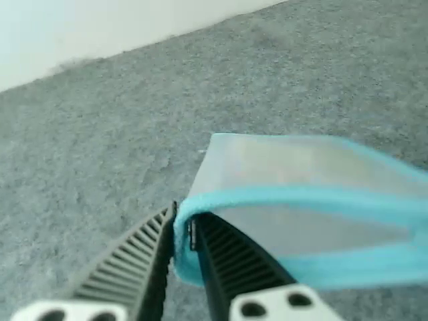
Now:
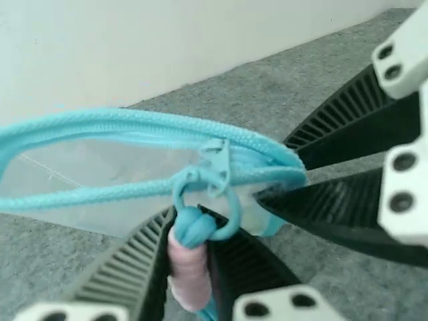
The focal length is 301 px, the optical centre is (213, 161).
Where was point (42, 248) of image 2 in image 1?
[14, 206]
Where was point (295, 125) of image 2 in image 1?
[287, 84]
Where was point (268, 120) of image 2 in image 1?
[259, 77]
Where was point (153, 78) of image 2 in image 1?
[135, 27]
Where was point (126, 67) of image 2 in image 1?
[105, 13]
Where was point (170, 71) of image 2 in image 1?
[155, 20]
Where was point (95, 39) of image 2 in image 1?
out of view
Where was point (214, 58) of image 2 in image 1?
[203, 8]
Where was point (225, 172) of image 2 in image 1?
moved
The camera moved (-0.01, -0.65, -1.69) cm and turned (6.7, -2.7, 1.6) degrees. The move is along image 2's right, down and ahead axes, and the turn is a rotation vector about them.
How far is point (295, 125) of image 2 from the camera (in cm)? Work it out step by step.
Match in image 1: (287, 84)
Lens distortion: small
Without the rotation = (287, 84) rotated by (-6.7, 2.7, -1.6) degrees = (299, 118)
Parallax in y = 118 − 125 = -7 px, too small to triangulate
Depth ≈ 37.6 cm
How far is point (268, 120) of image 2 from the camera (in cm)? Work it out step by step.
Match in image 1: (259, 77)
Lens distortion: small
Without the rotation = (259, 77) rotated by (-6.7, 2.7, -1.6) degrees = (270, 112)
Parallax in y = 112 − 120 = -8 px, too small to triangulate
Depth ≈ 39.1 cm
